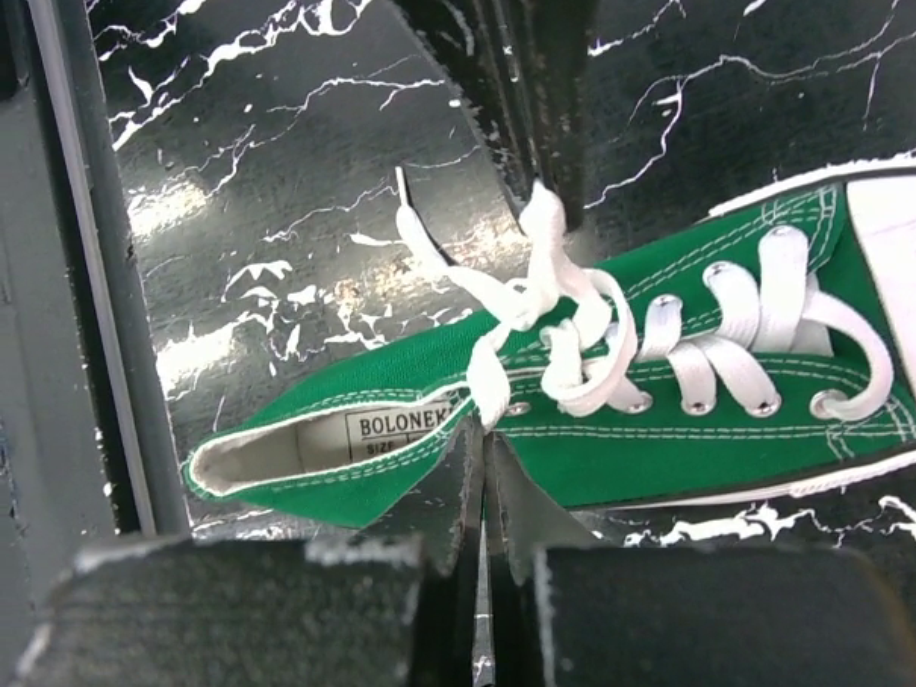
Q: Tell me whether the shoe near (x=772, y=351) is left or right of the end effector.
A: right
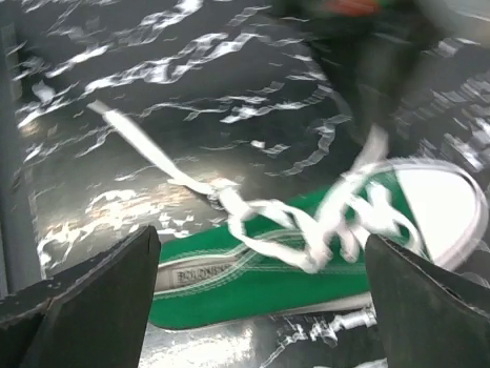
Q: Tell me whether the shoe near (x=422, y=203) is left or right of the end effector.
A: right
